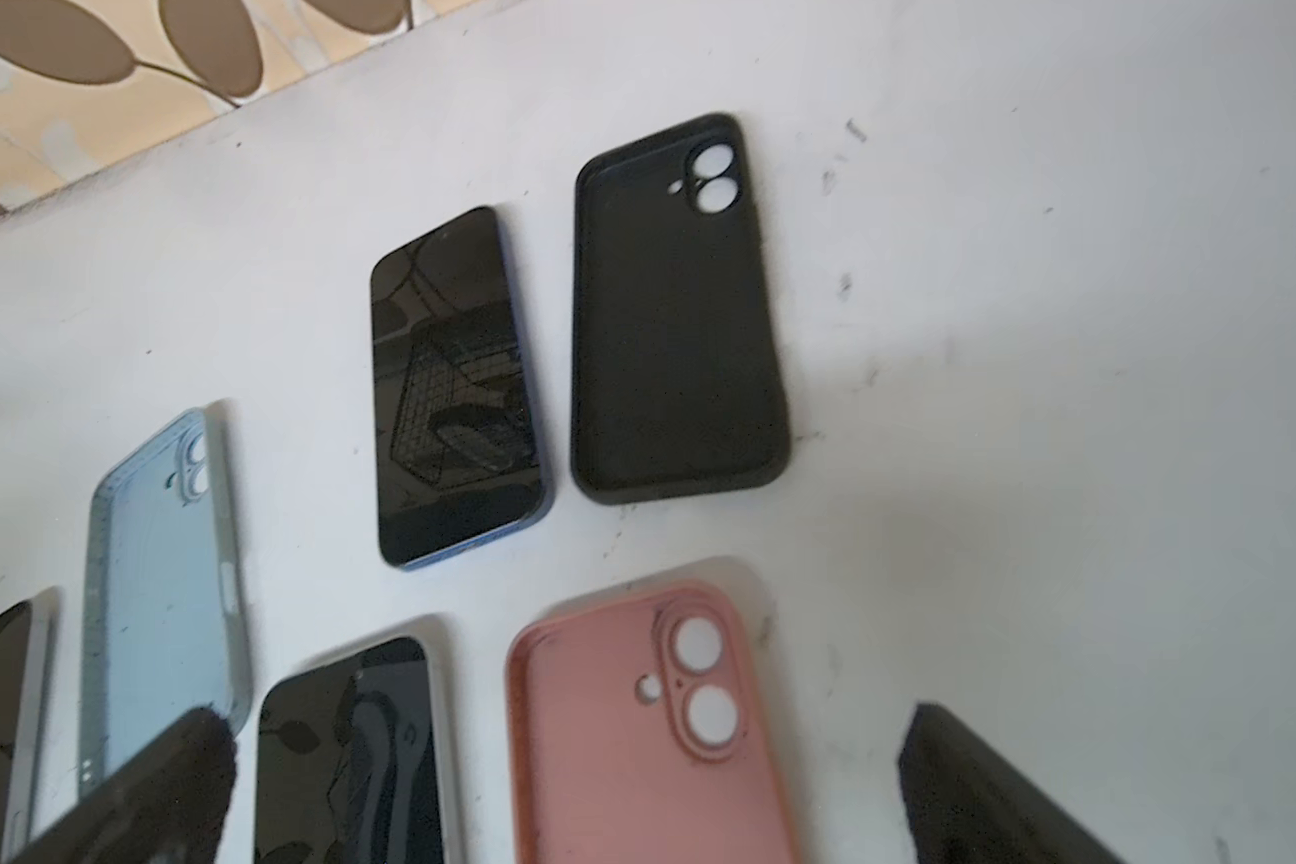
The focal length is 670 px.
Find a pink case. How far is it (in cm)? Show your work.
Position in the image: (641, 797)
Opposite edges: (513, 798), (780, 780)
Apparent span = √((780 - 513)² + (798 - 780)²) = 268 px
Actual span ≈ 7.5 cm
Depth = focal length · actual span / apparent span = 670 · 7.5 / 268 = 18.8 cm
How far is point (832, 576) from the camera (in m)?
0.193
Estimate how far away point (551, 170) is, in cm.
32.2
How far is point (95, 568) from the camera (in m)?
0.316
